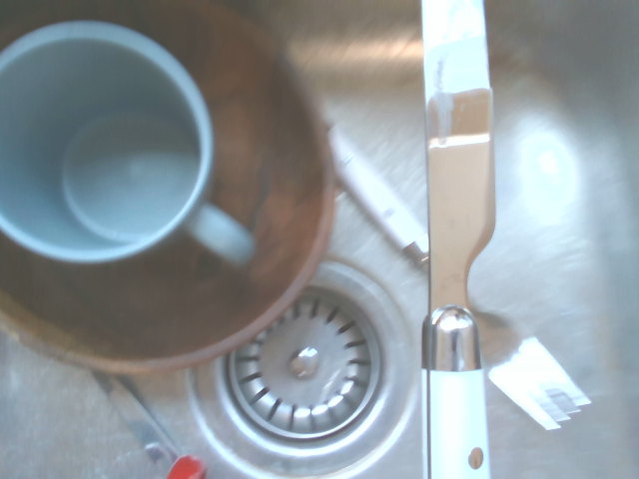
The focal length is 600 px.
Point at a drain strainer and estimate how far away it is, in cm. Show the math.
Position in the image: (305, 364)
Opposite edges: (252, 419), (368, 325)
Size in the image = sqrt((368 - 252)^2 + (419 - 325)^2) = 149 px
Real size: about 7.8 cm
Distance = focal length * real size / size in the image = 600 * 7.8 / 149 = 31.4 cm
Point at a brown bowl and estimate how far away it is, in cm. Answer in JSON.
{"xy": [271, 150], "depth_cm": 31.6}
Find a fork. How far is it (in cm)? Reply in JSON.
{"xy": [539, 383], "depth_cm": 31.9}
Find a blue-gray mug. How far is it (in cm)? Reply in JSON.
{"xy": [131, 191], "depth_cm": 30.3}
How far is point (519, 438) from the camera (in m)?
0.32
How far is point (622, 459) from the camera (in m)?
0.32
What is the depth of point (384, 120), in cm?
33.1
